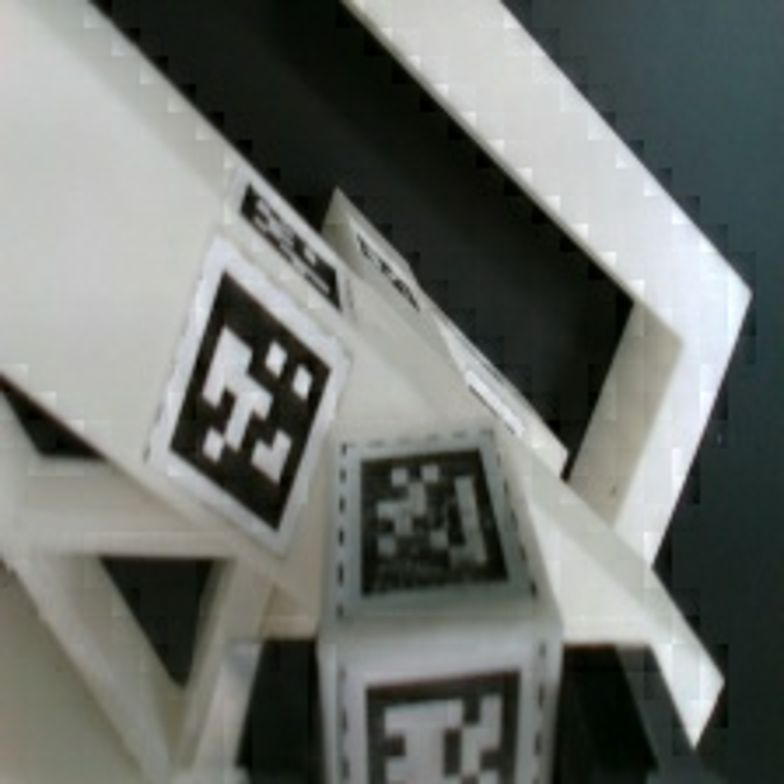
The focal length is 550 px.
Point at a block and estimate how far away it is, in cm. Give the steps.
Pixel: (439, 642)
Endpoints: (327, 607), (551, 607)
Size in pixels = 551 - 327 = 224 px
True size ≈ 2.7 cm
Depth = focal length * true size / size in pixels = 550 * 2.7 / 224 = 6.6 cm
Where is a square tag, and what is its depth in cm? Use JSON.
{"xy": [253, 386], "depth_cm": 9.2}
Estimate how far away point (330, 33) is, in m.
0.18
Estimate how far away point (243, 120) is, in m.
0.18
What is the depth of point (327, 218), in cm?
18.4
